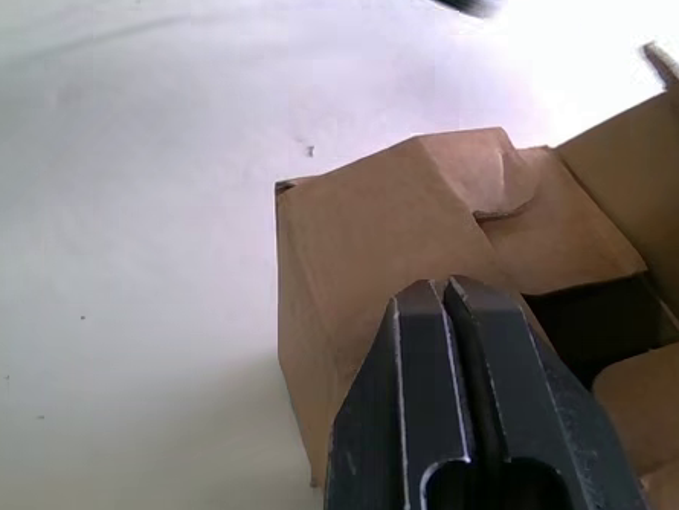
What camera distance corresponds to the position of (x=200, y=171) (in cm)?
21.2

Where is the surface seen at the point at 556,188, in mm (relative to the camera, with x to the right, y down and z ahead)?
(46, -14, 125)

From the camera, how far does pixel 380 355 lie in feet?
0.24

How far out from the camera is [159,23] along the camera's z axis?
10.43 inches

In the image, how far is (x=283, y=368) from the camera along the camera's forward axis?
15.8 centimetres

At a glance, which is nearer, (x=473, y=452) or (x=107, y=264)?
(x=473, y=452)

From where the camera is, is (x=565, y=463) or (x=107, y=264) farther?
(x=107, y=264)

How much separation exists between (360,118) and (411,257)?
0.13m

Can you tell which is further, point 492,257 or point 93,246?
point 93,246

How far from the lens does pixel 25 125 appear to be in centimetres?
22.5

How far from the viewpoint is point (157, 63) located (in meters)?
0.25

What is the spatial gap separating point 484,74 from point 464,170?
147 mm

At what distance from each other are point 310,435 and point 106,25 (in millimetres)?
209

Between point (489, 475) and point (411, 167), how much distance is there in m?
0.07

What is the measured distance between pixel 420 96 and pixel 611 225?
0.447ft

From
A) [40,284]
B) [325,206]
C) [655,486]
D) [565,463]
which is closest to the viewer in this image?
[565,463]

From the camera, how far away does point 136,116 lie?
22.9 cm

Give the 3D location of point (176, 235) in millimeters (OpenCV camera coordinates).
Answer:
(-51, -6, 194)

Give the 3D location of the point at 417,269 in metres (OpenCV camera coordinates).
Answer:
(0.014, 0.003, 0.108)

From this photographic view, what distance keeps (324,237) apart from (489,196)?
0.03m

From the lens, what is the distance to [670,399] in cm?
9.0

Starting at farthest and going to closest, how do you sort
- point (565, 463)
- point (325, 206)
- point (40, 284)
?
point (40, 284) > point (325, 206) > point (565, 463)

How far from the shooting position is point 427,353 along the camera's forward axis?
2.72 inches
